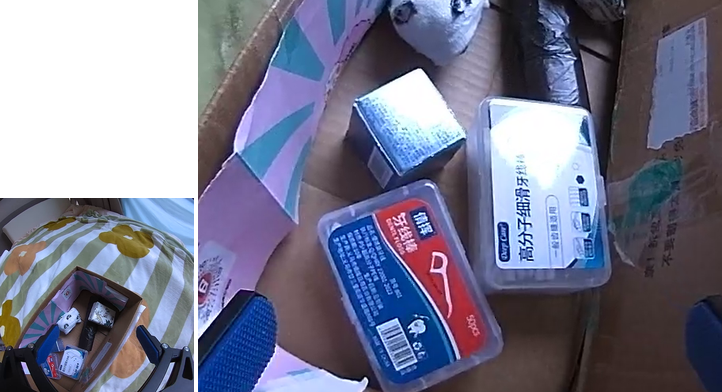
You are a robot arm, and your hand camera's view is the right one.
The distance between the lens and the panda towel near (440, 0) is 219 mm.
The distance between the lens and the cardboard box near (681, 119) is 209 mm.
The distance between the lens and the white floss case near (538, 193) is 209 mm.
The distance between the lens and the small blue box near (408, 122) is 197 mm.
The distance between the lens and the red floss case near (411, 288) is 184 mm.
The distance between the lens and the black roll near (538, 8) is 257 mm.
